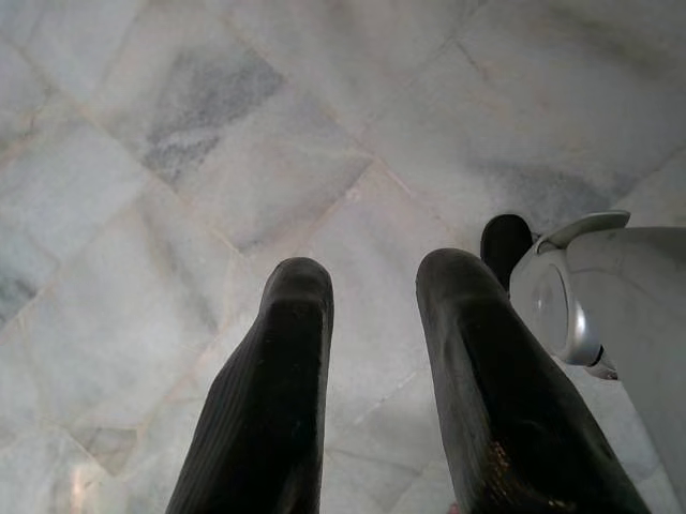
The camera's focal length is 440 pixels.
* **distance from camera to pixel (x=348, y=455) (cm):** 67.5
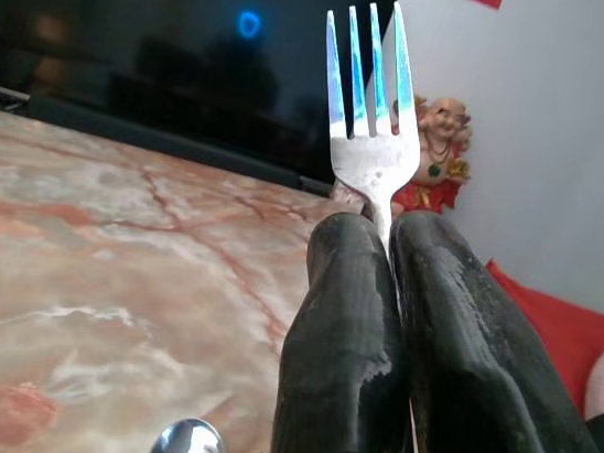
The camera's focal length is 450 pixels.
* **distance from camera to pixel (x=282, y=399) (cm):** 6.4
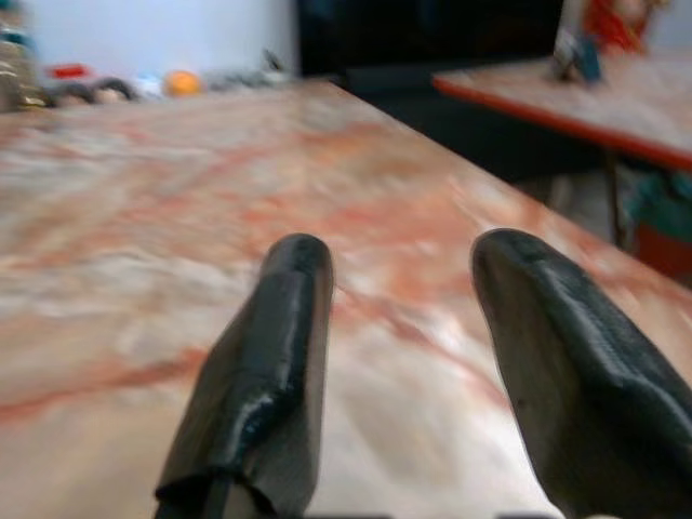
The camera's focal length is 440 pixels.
* **distance from camera to pixel (x=580, y=290) (cm):** 6.9
